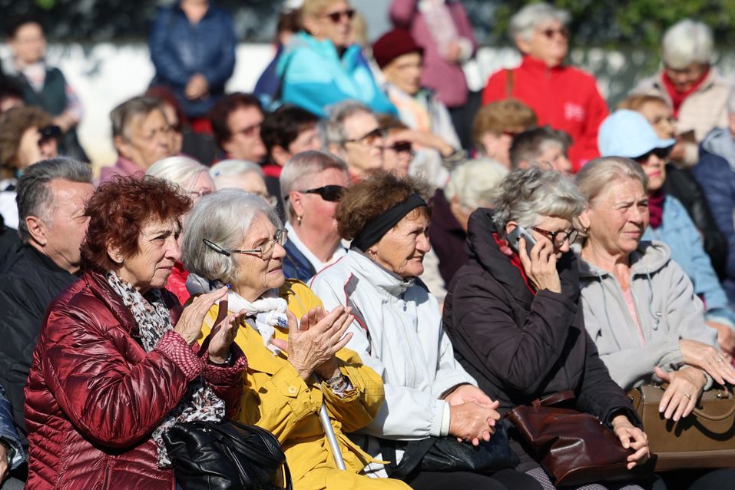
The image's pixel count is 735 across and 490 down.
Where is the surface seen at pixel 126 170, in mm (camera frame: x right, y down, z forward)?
(-1343, -417, 14553)

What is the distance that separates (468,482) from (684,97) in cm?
953

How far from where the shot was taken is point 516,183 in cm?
1155

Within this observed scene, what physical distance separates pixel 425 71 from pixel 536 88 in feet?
8.95

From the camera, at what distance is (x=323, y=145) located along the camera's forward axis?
49.2 ft

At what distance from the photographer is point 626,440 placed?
10.7 meters

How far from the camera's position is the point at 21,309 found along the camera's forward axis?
1031 centimetres

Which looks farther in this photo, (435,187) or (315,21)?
(315,21)

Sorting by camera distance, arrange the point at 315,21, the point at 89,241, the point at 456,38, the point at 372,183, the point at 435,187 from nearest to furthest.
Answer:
1. the point at 89,241
2. the point at 372,183
3. the point at 435,187
4. the point at 315,21
5. the point at 456,38

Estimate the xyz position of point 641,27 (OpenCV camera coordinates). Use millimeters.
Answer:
(2777, -2205, 26459)

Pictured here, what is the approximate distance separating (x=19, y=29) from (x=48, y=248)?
983cm

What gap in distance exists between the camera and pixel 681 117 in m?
19.1

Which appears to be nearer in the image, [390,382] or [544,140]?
[390,382]

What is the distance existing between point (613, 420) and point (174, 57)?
10871 millimetres

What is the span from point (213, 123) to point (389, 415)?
649cm

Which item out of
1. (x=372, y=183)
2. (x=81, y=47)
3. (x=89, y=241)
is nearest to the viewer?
(x=89, y=241)

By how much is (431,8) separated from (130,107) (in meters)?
8.58

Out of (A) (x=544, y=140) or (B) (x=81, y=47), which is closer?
(A) (x=544, y=140)

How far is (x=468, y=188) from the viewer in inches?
569

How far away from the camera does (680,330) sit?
12025mm

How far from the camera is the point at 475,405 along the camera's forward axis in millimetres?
10307

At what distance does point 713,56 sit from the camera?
2668 cm

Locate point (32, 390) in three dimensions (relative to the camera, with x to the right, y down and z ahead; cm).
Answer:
(-111, 48, 863)
